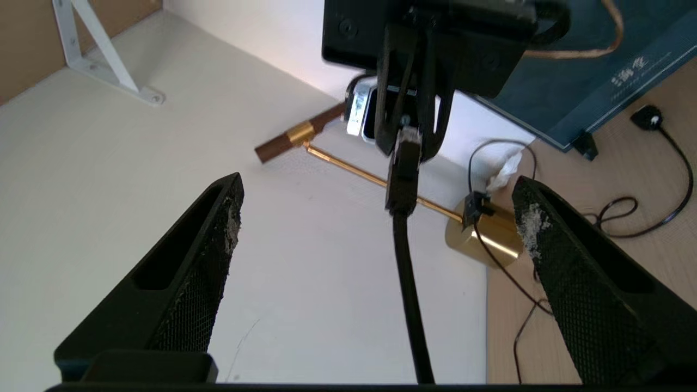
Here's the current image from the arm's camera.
What's the depth of the lamp at column 484, row 234 in this frame?
A: 14.2 cm B: 29.8 cm C: 131.0 cm D: 62.5 cm
-> D
Need depth of the surface at column 650, row 144 from the camera.
A: 23.0 cm B: 49.0 cm
-> B
Who is nearer to the camera, the surface at column 299, row 254 or the surface at column 448, row 252?
A: the surface at column 299, row 254 B: the surface at column 448, row 252
-> A
The surface at column 317, row 193 or the surface at column 395, row 371: which one is farther away from the camera?
A: the surface at column 317, row 193 B: the surface at column 395, row 371
-> A
Checking: how far is the surface at column 282, row 144 from my camera right now?
A: 378.7 cm B: 208.9 cm C: 63.6 cm D: 115.2 cm
-> C
Looking at this photo, what's the depth of the surface at column 118, row 62?
A: 37.1 cm B: 58.8 cm
-> B
Checking: how far is the lamp at column 484, row 234 from the surface at column 650, row 144?
A: 54.0 cm B: 6.4 cm C: 26.5 cm D: 13.0 cm
-> C
